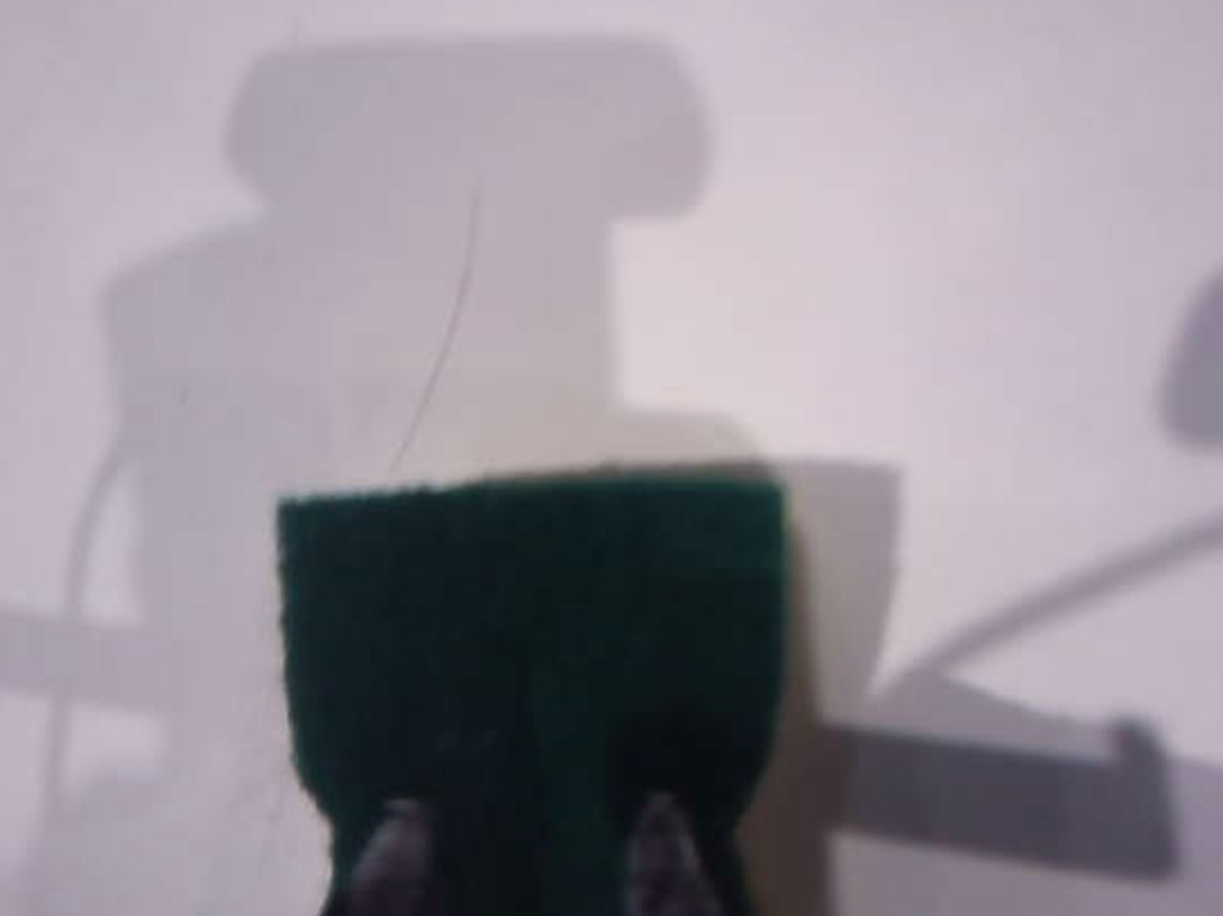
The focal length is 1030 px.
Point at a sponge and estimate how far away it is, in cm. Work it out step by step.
Location: (525, 654)
Edges: (291, 714), (777, 706)
Apparent size = sqrt((777 - 291)**2 + (714 - 706)**2) = 486 px
Physical size ~ 6.7 cm
Distance = focal length * physical size / apparent size = 1030 * 6.7 / 486 = 14.2 cm
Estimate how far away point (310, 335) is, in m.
0.178
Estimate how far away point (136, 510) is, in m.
0.180
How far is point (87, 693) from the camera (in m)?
0.176
